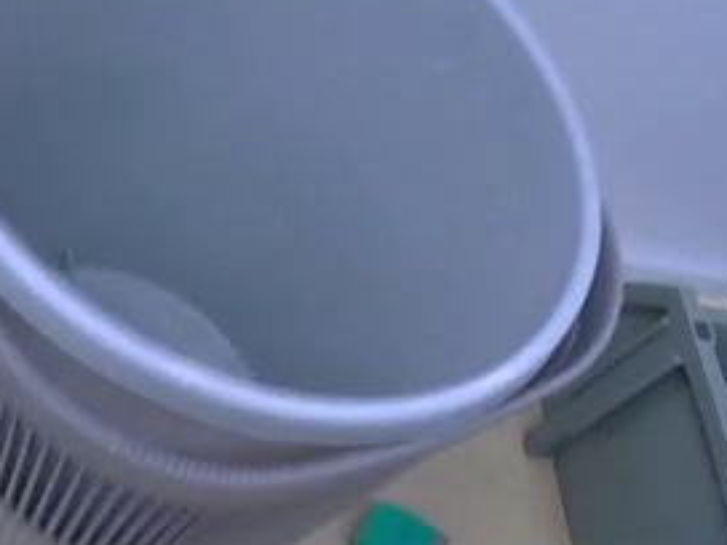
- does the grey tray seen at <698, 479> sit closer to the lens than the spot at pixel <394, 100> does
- No
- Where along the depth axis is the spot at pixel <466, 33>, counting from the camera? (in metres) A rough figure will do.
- 0.44 m
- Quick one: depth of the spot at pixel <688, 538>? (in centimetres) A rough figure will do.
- 59 cm
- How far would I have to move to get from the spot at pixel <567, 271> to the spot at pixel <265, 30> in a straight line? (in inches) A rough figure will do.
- 7 in
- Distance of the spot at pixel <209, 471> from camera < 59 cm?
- Yes
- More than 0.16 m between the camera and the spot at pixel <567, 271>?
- Yes
